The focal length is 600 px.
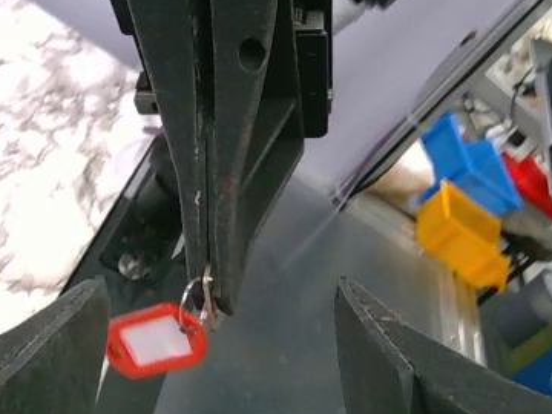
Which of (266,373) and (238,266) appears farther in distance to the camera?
(266,373)

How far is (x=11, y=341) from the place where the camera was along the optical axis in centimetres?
10.0

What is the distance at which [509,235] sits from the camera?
5.703 feet

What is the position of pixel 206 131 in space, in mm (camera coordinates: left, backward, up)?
(22, -187, 24)

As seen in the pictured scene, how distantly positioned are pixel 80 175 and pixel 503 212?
0.81 metres

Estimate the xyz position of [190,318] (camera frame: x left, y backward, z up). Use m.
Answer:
(0.027, -0.188, -0.035)

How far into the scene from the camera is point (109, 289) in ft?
1.96

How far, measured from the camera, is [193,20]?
6.98 inches

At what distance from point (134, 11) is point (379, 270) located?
2.570 feet

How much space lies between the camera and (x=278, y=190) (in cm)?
22.3

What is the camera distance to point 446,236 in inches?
40.10

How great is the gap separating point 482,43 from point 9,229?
0.62 m

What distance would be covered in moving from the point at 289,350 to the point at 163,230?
200 millimetres

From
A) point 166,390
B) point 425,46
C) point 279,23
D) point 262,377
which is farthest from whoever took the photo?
point 425,46

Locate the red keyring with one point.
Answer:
(155, 342)

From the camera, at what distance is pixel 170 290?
0.64 metres

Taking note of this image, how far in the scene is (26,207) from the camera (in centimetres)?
60.1

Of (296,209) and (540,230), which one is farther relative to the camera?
(540,230)
